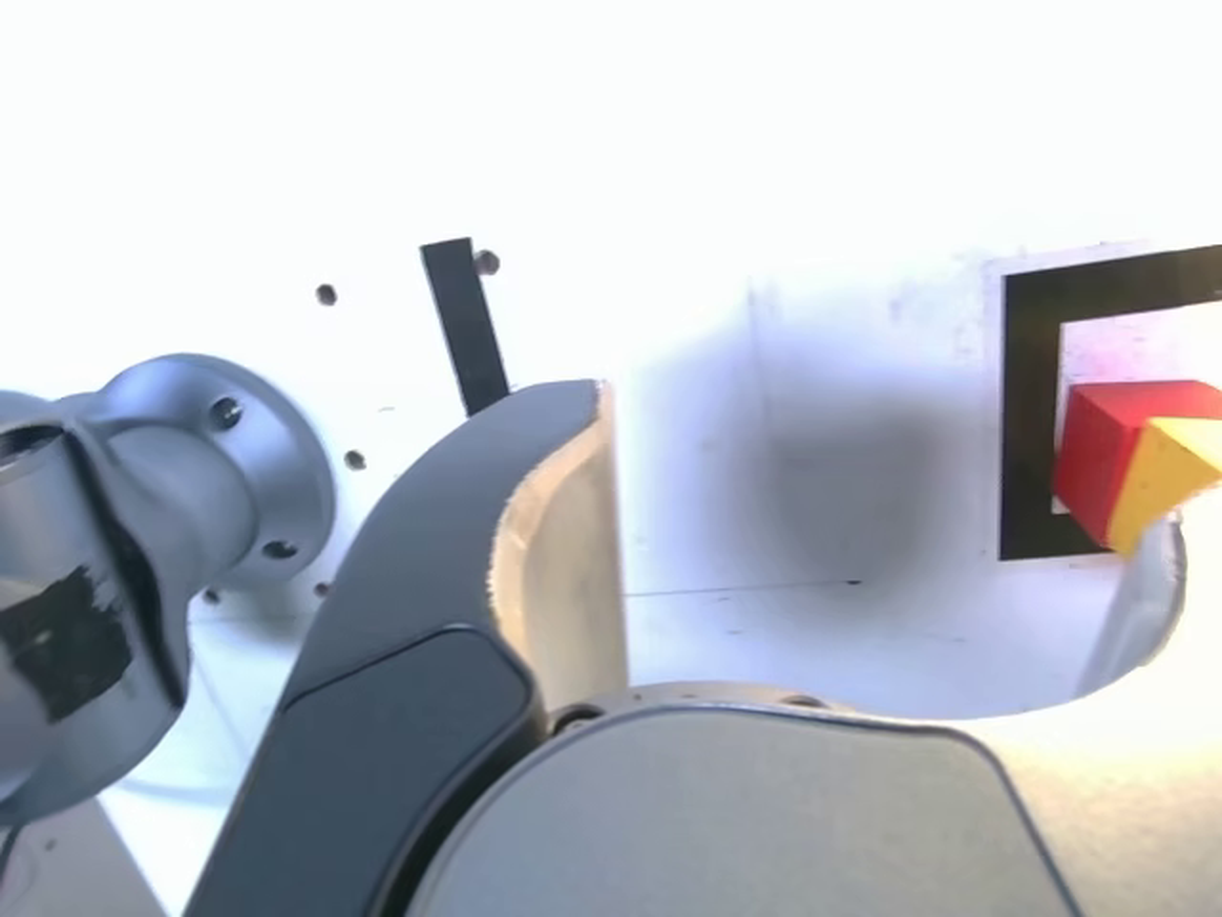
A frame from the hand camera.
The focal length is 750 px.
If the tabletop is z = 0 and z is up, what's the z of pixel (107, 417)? It's 2.4 centimetres up.
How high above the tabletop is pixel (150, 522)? It's 7.1 centimetres up.
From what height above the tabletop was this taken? The camera is at 25.7 centimetres.
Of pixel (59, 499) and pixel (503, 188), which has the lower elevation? Pixel (503, 188) is lower.
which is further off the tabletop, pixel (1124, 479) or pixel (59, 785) It's pixel (59, 785).
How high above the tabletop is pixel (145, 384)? Its height is 1.6 centimetres.
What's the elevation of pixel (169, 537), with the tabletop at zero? It's 6.7 centimetres up.
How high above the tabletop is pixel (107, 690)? Its height is 10.9 centimetres.
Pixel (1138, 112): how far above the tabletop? Its height is 0.0 centimetres.
